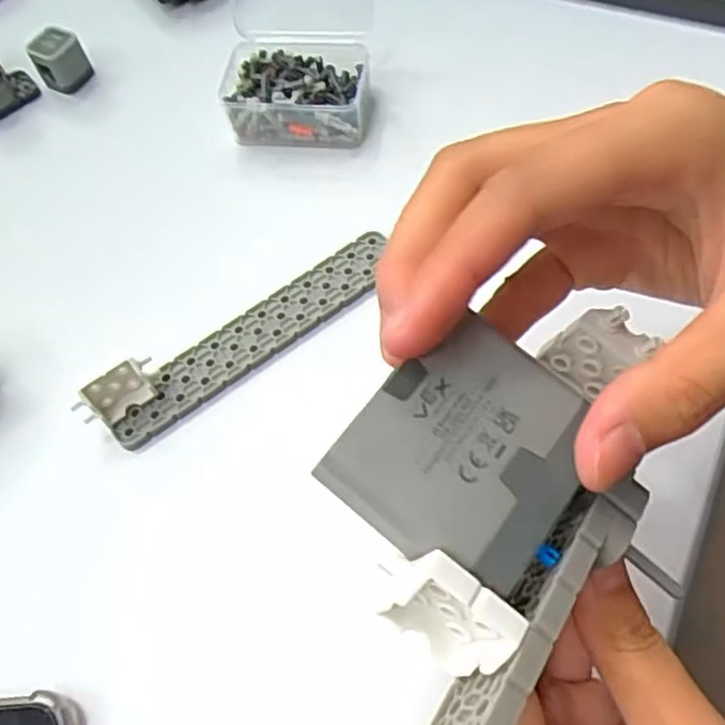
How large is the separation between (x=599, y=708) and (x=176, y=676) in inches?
6.01

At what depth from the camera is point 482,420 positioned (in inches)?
6.54

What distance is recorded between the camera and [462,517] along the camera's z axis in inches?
6.20

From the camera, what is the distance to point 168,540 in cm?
29.0

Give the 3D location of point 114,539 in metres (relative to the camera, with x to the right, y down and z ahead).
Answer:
(-0.101, 0.072, 0.291)

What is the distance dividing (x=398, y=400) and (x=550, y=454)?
38 millimetres

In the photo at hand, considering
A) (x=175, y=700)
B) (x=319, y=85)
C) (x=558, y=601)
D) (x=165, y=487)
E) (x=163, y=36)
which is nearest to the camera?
(x=558, y=601)

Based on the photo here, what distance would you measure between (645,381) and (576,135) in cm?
5.9

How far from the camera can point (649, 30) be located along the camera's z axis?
40.1cm

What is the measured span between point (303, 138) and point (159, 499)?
0.654 feet

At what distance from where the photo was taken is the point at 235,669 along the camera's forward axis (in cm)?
27.3

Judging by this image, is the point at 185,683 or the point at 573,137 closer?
the point at 573,137

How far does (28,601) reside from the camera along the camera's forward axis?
28.0cm

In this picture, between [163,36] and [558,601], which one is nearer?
[558,601]

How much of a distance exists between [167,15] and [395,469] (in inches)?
15.56

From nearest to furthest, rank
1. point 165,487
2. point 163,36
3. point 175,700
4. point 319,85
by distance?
point 175,700, point 165,487, point 319,85, point 163,36

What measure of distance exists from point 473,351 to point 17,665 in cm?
21.5

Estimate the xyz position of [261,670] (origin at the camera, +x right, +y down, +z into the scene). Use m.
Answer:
(-0.039, 0.119, 0.274)

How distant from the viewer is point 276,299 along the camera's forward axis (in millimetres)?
327

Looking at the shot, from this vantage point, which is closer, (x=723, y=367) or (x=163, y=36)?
(x=723, y=367)

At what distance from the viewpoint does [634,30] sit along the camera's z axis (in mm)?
402

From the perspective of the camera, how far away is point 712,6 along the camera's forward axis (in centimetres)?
40.5

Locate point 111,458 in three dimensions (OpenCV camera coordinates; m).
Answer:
(-0.107, 0.041, 0.303)
